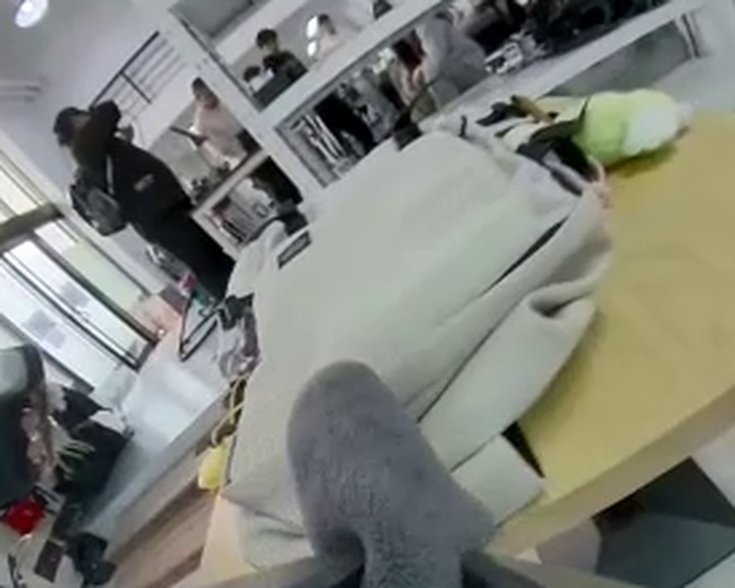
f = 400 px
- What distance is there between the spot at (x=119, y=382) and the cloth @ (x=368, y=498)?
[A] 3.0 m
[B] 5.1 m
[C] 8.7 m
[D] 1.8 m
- B
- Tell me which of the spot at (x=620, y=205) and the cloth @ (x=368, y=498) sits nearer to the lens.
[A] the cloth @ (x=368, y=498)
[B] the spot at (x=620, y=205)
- A
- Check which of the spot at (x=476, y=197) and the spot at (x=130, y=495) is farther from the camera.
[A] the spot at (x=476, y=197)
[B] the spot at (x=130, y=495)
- B
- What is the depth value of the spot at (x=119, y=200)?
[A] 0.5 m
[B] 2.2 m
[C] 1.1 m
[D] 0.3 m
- B
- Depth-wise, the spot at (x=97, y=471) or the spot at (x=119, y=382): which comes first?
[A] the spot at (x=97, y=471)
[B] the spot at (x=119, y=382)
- A
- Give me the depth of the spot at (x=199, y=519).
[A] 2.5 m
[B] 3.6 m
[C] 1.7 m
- C
